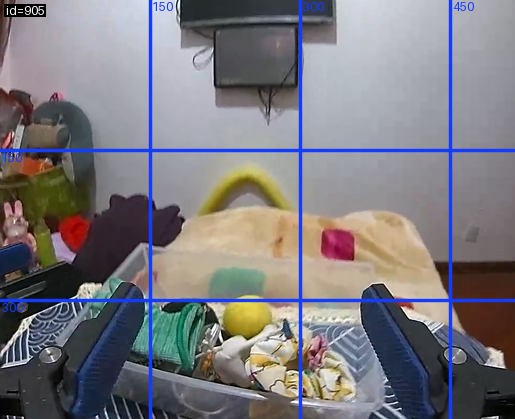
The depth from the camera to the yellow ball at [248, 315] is 0.288 metres.
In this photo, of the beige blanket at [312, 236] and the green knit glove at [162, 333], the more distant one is the beige blanket.
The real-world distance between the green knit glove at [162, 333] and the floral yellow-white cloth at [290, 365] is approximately 0.102 metres.
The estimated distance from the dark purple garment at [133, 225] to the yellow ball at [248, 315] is 0.688 metres.
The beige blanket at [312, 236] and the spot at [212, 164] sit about 0.978 metres from each other.
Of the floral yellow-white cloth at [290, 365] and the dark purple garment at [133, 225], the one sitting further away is the dark purple garment.
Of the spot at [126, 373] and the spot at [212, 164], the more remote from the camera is the spot at [212, 164].
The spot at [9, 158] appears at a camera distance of 1.394 metres.
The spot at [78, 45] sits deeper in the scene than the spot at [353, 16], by 0.218 metres.
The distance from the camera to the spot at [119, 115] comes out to 1.635 metres.
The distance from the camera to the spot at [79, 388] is 0.063 metres.
